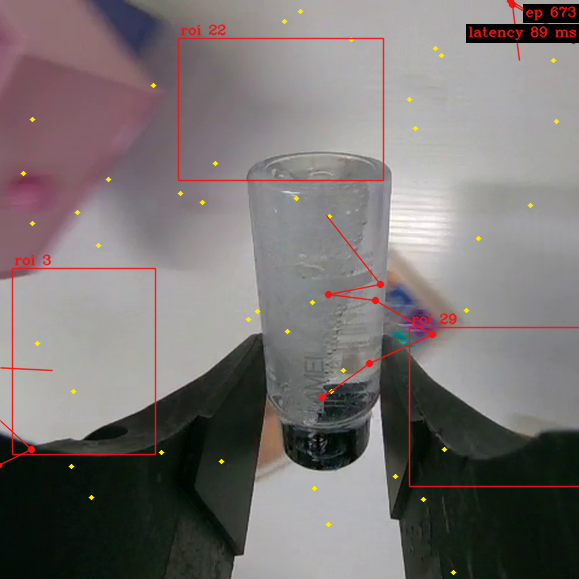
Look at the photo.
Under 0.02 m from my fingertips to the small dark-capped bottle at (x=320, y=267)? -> No
